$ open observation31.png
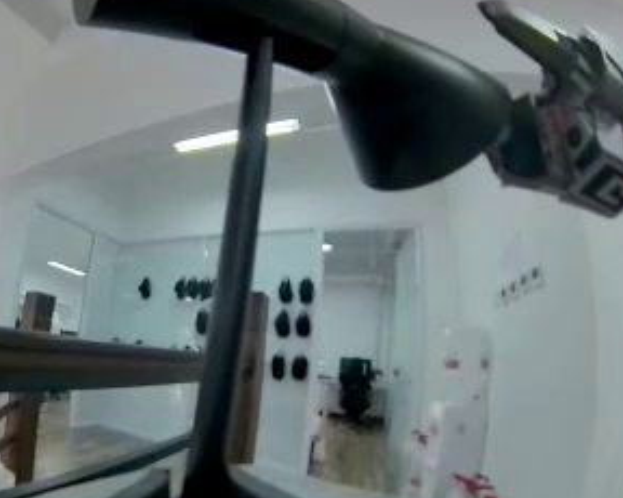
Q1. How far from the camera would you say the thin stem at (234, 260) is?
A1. ~0.3 feet

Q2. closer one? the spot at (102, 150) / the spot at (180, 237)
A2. the spot at (102, 150)

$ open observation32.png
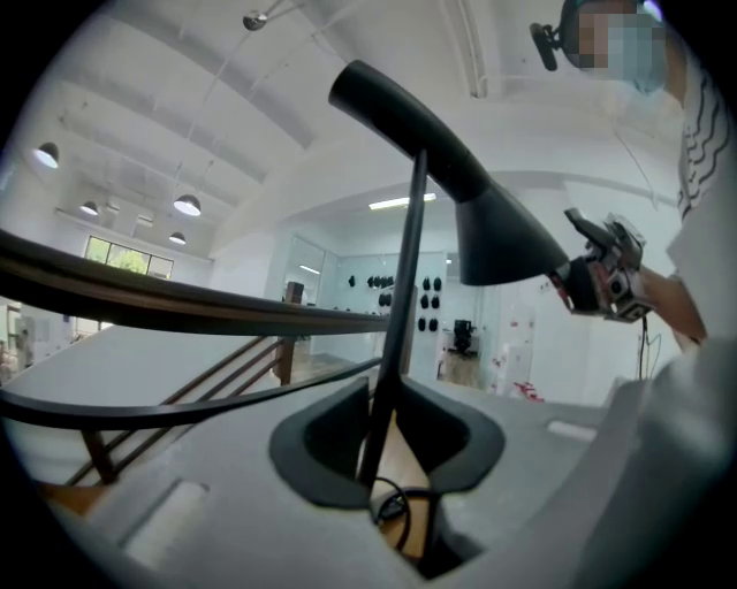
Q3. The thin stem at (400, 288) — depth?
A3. ~0.3 feet

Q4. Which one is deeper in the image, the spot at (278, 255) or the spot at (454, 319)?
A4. the spot at (454, 319)

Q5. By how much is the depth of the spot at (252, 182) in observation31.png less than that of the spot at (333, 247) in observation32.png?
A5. 12.1 feet

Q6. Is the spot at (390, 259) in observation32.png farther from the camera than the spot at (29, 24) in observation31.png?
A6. yes

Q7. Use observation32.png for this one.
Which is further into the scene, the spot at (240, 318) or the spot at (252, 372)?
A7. the spot at (252, 372)

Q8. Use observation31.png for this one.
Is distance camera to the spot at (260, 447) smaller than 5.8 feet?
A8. no

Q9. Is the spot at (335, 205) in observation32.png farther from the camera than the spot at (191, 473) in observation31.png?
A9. yes

